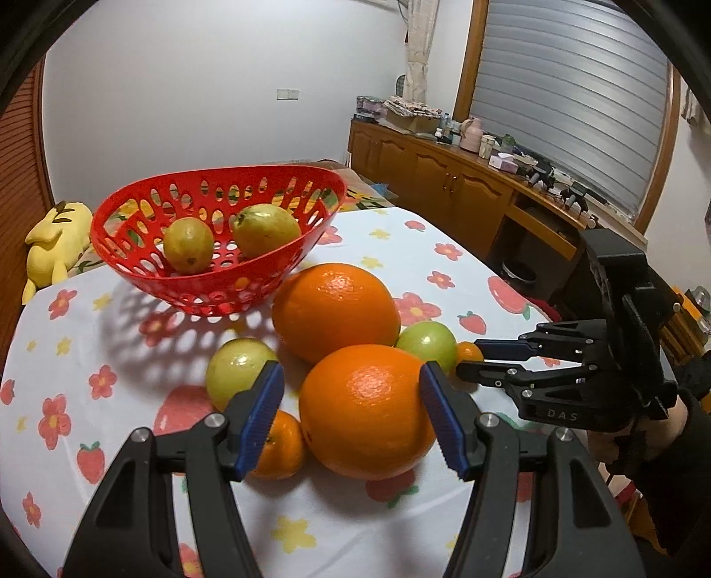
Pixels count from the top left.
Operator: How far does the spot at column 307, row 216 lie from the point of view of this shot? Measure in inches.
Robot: 11.2 inches, roughly.
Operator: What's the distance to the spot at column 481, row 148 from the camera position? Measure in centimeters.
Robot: About 139.3 centimeters.
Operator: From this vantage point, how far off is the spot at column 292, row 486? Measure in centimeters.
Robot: The spot at column 292, row 486 sits about 13.9 centimeters away.
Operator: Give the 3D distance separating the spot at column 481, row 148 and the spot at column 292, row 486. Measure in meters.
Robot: That's roughly 1.836 meters.
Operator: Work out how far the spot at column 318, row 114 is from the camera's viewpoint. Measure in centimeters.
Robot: That's 184.2 centimeters.
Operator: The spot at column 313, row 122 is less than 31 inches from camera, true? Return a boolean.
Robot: False
